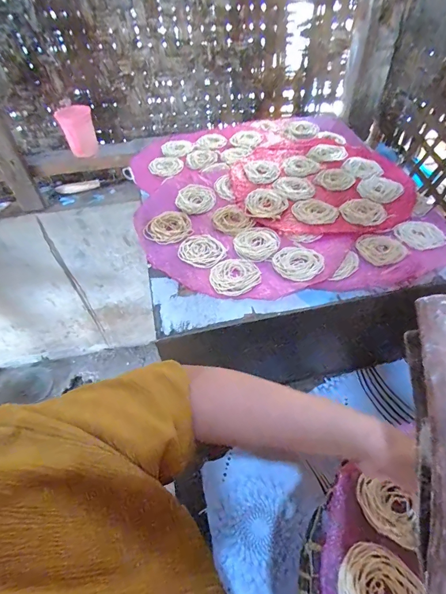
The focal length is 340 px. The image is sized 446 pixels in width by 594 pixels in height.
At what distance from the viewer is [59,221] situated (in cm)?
104.7

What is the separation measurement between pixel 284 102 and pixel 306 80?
7.9cm

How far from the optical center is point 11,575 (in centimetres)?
18.3

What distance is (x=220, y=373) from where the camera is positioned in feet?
1.17

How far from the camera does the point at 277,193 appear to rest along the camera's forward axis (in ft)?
2.10

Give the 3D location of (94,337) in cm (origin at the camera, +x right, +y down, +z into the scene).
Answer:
(-54.8, 17.3, 145.0)

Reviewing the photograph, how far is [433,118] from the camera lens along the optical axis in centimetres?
81.1

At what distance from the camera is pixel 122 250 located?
1.19 metres

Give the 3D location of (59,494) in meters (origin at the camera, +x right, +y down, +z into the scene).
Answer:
(-0.103, 0.124, 0.214)

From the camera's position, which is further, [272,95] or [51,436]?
[272,95]

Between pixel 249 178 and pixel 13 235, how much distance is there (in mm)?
786

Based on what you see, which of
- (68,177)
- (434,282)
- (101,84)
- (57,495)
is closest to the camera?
(57,495)

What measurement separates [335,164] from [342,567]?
0.67 meters

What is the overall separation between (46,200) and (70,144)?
0.19m

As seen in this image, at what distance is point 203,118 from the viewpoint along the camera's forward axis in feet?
3.33

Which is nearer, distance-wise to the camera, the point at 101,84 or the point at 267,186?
the point at 267,186

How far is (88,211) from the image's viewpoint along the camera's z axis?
1043 mm

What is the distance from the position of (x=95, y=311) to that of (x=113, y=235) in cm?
38.0

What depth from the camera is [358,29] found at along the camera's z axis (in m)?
0.89

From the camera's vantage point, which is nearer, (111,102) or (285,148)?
(285,148)

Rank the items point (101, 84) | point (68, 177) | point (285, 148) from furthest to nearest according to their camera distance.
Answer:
point (68, 177)
point (101, 84)
point (285, 148)

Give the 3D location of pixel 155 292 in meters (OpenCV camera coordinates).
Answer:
(-0.101, -0.006, 0.513)

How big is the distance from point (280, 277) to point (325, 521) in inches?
12.31
